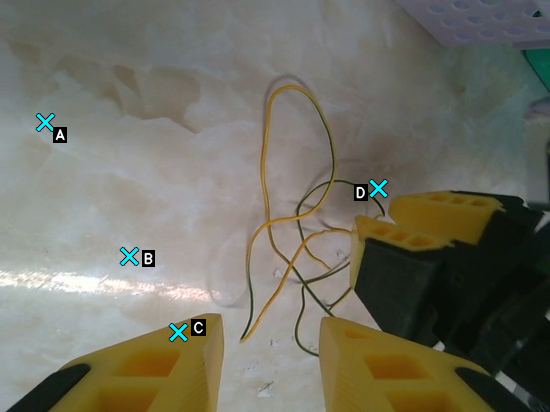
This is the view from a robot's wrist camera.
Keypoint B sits 17.3 cm from the camera.
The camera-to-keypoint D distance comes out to 24.2 cm.
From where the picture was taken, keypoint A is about 14.0 cm away.
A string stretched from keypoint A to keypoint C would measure 11.5 cm.
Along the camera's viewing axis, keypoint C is 8.0 cm out.
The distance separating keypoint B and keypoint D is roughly 16.9 cm.
